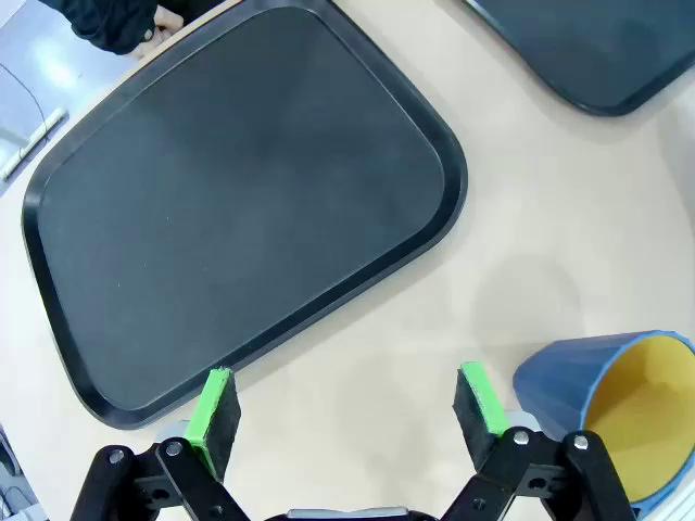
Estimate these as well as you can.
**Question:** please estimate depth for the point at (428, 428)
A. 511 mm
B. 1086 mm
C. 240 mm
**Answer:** C.

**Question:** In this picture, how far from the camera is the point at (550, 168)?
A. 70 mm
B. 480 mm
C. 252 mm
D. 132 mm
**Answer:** C.

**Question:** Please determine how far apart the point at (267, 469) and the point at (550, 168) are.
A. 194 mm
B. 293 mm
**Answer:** B.

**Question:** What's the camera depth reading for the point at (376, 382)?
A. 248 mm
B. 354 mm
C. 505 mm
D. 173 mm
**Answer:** A.

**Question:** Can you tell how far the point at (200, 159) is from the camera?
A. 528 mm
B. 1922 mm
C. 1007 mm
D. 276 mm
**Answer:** D.

